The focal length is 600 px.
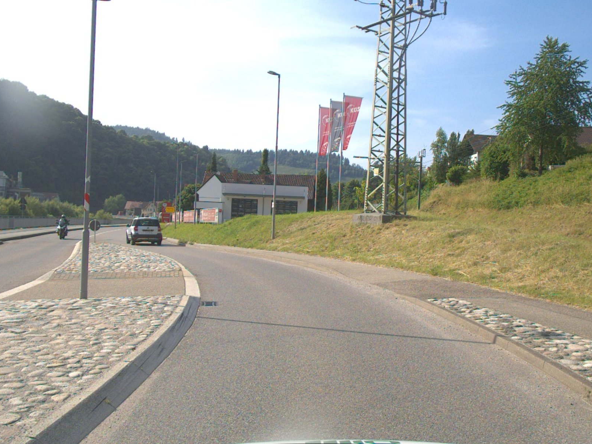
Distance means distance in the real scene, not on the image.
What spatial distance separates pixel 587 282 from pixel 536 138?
53886mm

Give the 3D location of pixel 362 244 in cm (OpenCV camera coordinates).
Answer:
(254, 81, 2263)

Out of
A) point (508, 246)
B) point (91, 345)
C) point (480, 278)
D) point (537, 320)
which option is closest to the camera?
point (91, 345)

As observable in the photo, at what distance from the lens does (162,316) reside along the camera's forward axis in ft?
26.4

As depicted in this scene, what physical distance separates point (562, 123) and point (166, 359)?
6037 centimetres

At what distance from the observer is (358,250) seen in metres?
21.8

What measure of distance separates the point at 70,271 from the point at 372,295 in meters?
8.35

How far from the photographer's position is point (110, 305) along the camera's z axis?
29.7 feet

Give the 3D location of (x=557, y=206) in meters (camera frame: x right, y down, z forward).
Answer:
(20.17, -1.14, 45.32)

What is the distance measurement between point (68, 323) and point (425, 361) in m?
4.38

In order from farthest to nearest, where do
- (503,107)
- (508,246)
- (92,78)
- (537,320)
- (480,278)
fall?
(503,107), (508,246), (480,278), (92,78), (537,320)

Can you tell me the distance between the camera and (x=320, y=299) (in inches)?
437

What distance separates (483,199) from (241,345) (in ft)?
201

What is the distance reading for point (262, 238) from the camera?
30.8 meters

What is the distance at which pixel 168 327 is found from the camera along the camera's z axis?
7388 millimetres

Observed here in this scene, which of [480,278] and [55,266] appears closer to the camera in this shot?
[480,278]

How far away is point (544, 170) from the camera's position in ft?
208

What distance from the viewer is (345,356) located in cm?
651

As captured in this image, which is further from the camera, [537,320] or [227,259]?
[227,259]

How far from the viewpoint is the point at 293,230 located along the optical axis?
1167 inches

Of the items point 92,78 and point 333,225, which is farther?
point 333,225

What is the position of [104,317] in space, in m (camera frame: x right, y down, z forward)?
(-2.48, 1.18, 7.88)

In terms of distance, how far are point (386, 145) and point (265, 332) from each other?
17954 millimetres
